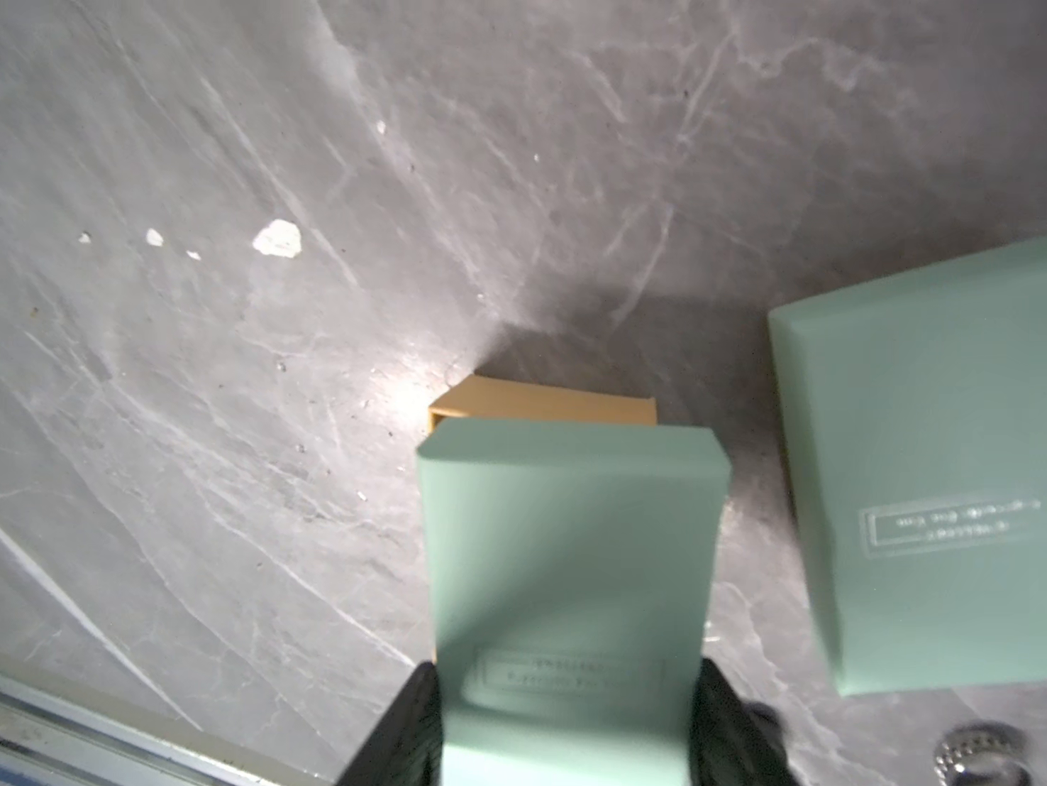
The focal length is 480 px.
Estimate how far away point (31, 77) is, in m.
0.12
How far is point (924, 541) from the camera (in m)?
0.09
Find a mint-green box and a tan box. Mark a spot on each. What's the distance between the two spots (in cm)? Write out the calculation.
Mint-green box: pixel (569, 512), depth: about 7.6 cm
Tan box: pixel (480, 397), depth: about 11.2 cm
Gap across the image: about 2.7 cm
Depth gap = 11.2 - 7.6 = 3.6 cm
Straight-line distance = sqrt(gap across the image^2 + depth gap^2) = sqrt(2.7^2 + 3.6^2) = 4.5 cm
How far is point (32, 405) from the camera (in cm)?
15.3
